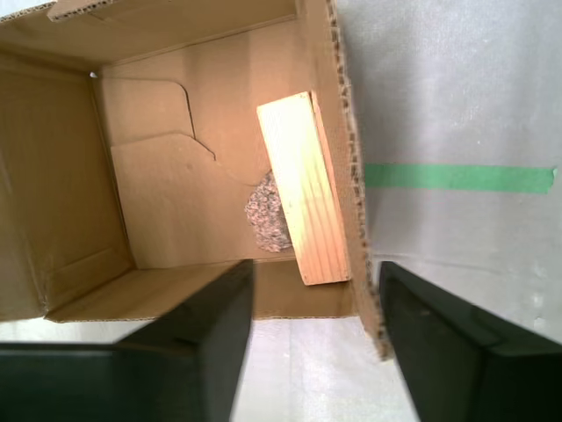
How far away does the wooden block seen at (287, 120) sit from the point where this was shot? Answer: 0.214 metres
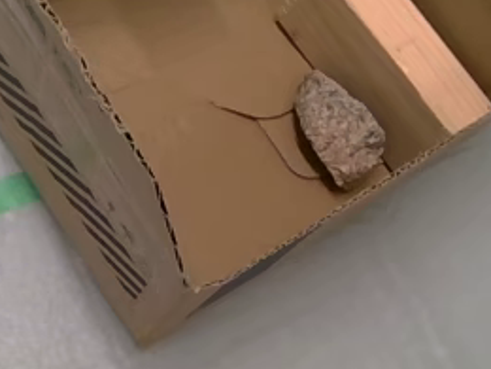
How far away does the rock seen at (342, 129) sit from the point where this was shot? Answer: 0.430 metres
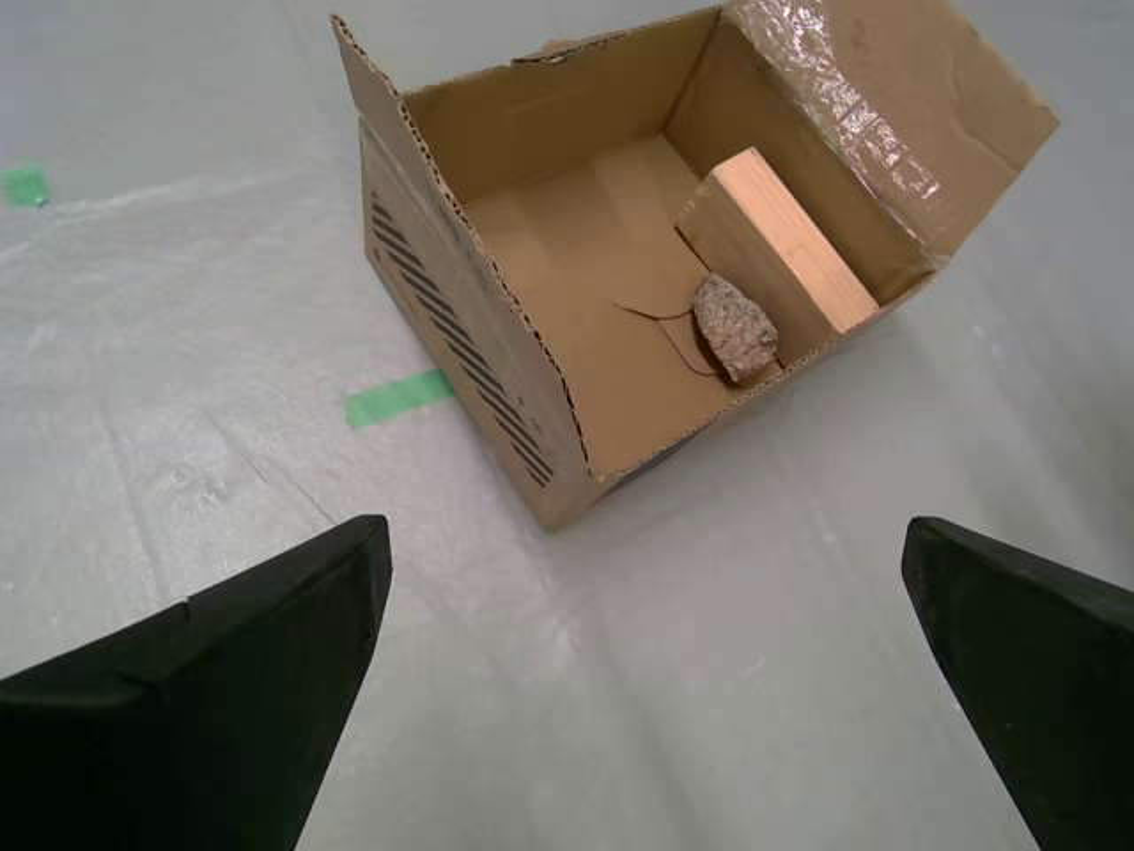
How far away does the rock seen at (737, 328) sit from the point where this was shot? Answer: 0.429 metres
